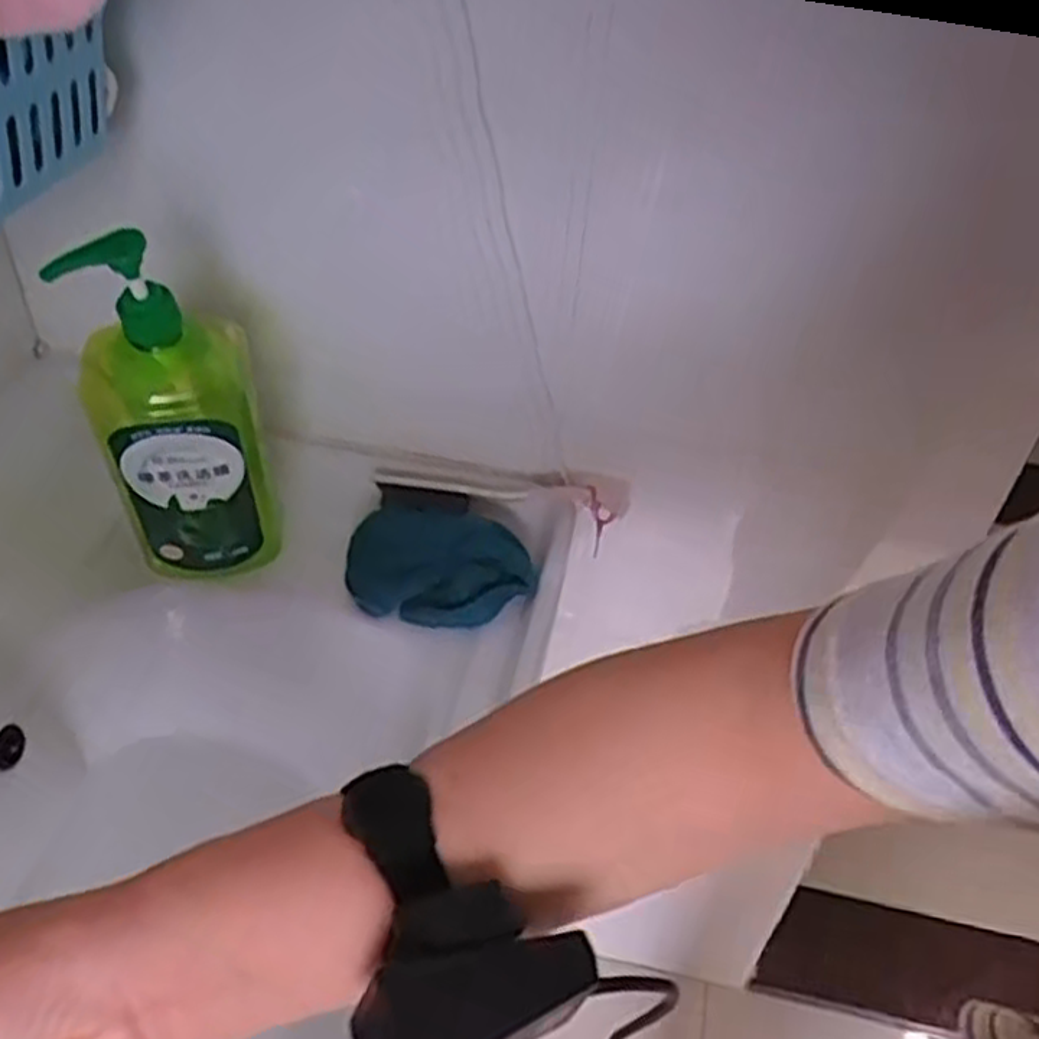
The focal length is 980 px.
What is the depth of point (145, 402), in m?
0.641
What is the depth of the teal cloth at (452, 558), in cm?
76.5
